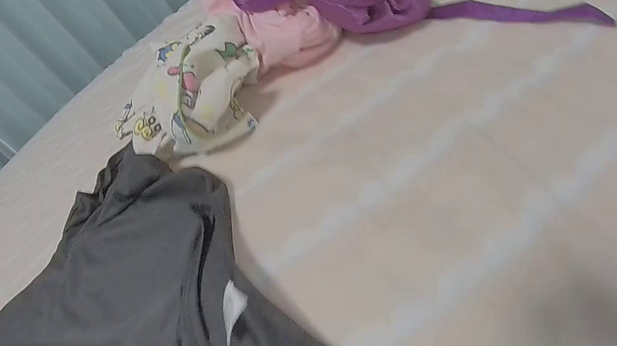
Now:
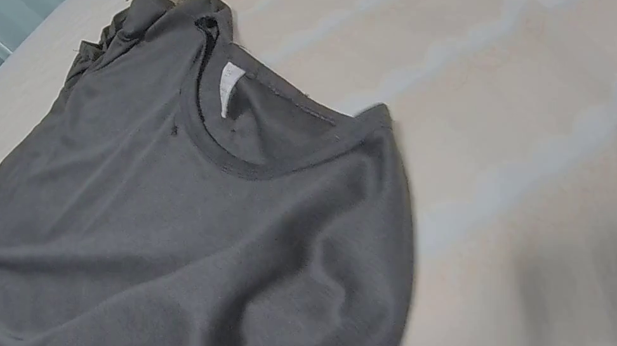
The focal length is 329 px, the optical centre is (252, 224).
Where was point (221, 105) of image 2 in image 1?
[225, 331]
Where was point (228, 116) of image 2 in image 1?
[233, 344]
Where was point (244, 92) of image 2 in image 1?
[248, 323]
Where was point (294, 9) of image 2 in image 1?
[293, 193]
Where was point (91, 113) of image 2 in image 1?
[92, 285]
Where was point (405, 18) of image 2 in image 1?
[413, 225]
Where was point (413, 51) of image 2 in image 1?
[424, 276]
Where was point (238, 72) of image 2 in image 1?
[241, 300]
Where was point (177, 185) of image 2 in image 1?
out of view
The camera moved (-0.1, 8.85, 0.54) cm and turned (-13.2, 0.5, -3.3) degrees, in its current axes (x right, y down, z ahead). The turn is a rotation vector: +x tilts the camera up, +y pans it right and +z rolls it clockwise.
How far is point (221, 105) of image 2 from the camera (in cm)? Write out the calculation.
Match in image 1: (225, 331)
Lens distortion: small
Corrected for the turn = (225, 331) rotated by (13.2, -0.5, 3.3) degrees = (220, 250)
Parallax in y = 250 - 105 = 145 px
Pixels from centre = 250 - 224 = 26 px
Depth = (focal length * move down - pixels from centre * move ahead) / parallax = (329 * 8.85 - 26 * 0.54) / 145 = (2911.65 - 14.04) / 145 = 2897.61 / 145 = 20.0 cm
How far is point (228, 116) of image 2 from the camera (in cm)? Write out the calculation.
Match in image 1: (233, 344)
Lens distortion: small
Corrected for the turn = (233, 344) rotated by (13.2, -0.5, 3.3) degrees = (227, 262)
Parallax in y = 262 - 116 = 146 px
Pixels from centre = 262 - 224 = 38 px
Depth = (focal length * move down - pixels from centre * move ahead) / parallax = (329 * 8.85 - 38 * 0.54) / 146 = (2911.65 - 20.52) / 146 = 2891.13 / 146 = 19.8 cm
